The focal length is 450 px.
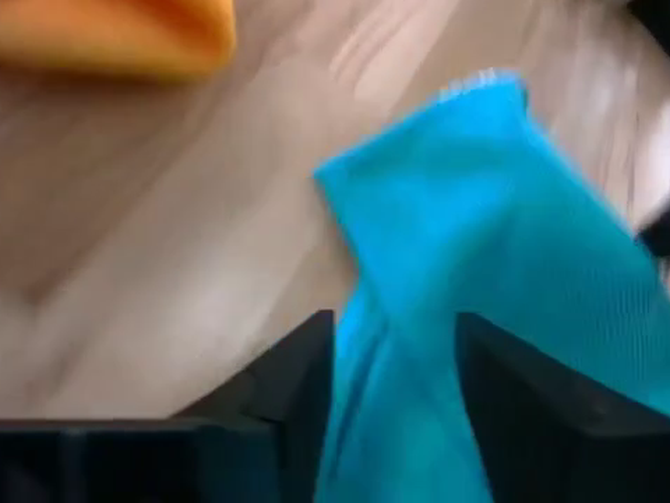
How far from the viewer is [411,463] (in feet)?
0.43

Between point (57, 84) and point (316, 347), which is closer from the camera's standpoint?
point (316, 347)

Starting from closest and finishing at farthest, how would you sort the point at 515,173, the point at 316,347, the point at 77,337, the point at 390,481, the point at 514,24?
the point at 316,347 → the point at 77,337 → the point at 390,481 → the point at 515,173 → the point at 514,24

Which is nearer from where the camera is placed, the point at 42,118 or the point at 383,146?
the point at 42,118

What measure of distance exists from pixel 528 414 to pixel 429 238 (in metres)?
0.09

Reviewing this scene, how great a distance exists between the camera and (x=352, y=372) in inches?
5.20

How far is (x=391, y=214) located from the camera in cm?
14.9

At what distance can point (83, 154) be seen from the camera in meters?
0.12

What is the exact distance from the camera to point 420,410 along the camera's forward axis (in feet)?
0.45

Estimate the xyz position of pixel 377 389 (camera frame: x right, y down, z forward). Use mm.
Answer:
(13, 41, 133)

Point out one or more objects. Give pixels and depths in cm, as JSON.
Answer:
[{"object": "teal cloth", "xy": [399, 405], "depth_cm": 13.4}]

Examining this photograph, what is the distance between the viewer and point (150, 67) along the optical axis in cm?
11.8

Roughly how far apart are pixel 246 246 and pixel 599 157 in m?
0.21

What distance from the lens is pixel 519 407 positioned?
0.07m

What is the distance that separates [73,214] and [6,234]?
0.01 m

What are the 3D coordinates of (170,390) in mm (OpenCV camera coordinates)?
(-39, 34, 111)

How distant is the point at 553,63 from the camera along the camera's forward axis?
0.25 m

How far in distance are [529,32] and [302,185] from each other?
186 millimetres
